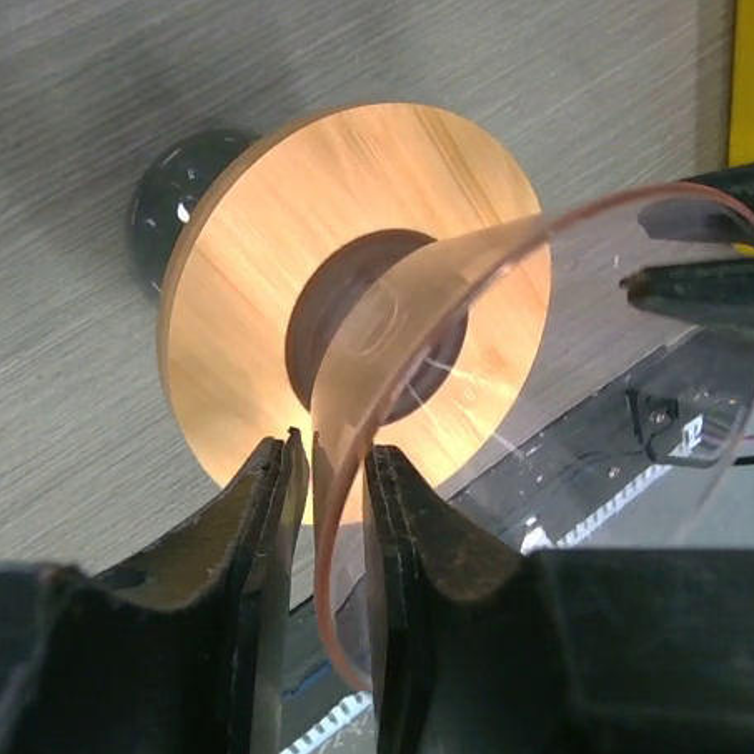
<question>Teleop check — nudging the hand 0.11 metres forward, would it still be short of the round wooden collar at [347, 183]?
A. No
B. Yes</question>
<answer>A</answer>
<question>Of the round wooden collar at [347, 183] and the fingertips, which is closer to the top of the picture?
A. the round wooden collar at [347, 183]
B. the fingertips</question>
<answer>A</answer>
